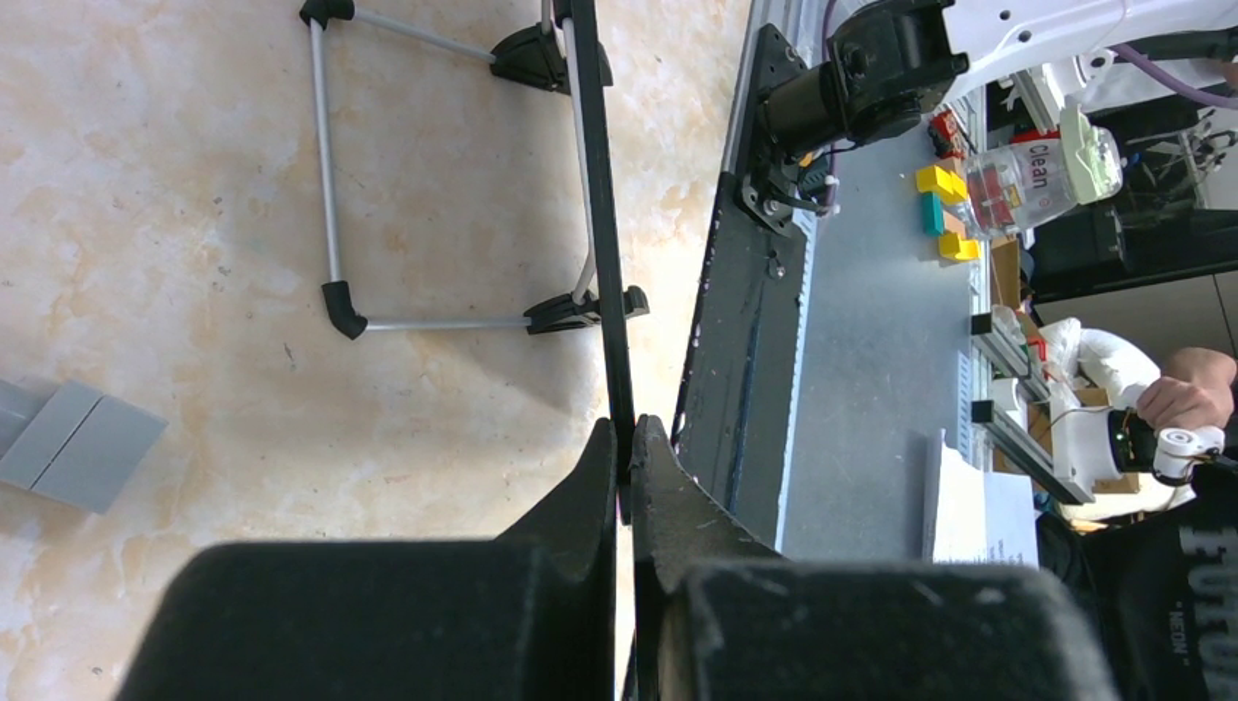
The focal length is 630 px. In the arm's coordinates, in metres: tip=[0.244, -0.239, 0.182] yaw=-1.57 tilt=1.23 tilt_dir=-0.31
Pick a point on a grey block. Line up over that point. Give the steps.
Grey block: at (79, 443)
Going straight down, the gripper lands at: (370, 466)
Offset right in the picture: about -0.099 m
Offset up in the picture: about 0.001 m
Picture right, in the arm's axes = (cos(yaw), sin(yaw)) = (cos(-1.57), sin(-1.57)) = (0.001, -1.000)
Picture up, in the arm's axes = (-sin(yaw), cos(yaw)) = (1.000, 0.001)
Move = offset right * picture right + offset up * picture up = -0.099 * (0.001, -1.000) + 0.001 * (1.000, 0.001) = (0.001, 0.099) m
Goal = tip + move = (0.244, -0.239) + (0.001, 0.099) = (0.245, -0.140) m
Distance to move = sqrt(0.001^2 + 0.099^2) = 0.099 m
Lined up before moving (within 0.02 m)? 0.099 >= 0.02, so no
